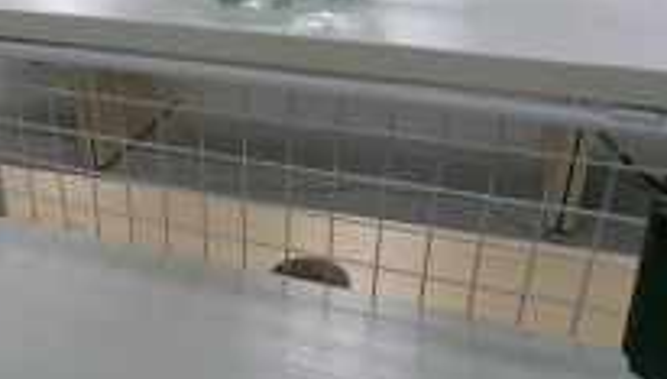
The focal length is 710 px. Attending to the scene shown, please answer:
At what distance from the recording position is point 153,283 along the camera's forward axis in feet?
1.36

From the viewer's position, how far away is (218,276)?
42.6cm

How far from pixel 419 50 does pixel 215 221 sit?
326 millimetres

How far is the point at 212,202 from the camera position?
1.663 feet

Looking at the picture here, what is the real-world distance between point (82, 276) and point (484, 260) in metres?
0.25

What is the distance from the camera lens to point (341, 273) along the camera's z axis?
0.44m

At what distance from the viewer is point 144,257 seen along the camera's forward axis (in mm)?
437

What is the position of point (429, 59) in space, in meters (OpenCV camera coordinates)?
(0.023, -0.032, 0.178)

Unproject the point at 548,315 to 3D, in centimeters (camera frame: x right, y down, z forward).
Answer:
(11.7, 7.0, 41.8)

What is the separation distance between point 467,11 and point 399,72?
0.04 m

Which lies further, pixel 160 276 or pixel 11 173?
pixel 11 173

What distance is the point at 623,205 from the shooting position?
1795 millimetres

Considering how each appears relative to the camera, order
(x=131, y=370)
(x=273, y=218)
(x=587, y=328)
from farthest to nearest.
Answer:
(x=273, y=218) > (x=587, y=328) > (x=131, y=370)

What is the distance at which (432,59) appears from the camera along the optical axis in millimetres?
178

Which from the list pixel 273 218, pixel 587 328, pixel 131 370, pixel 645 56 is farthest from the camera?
pixel 273 218

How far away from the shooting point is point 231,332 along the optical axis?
385 mm

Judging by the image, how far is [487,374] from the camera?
371 millimetres

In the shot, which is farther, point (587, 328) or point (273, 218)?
point (273, 218)

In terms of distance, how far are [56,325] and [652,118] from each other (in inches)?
12.33

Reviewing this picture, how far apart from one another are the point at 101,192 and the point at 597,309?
0.34 meters

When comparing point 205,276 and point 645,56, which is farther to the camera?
point 205,276

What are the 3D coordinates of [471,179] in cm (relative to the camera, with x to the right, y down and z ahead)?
(33.5, -2.6, 184.7)

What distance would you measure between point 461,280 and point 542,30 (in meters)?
0.27
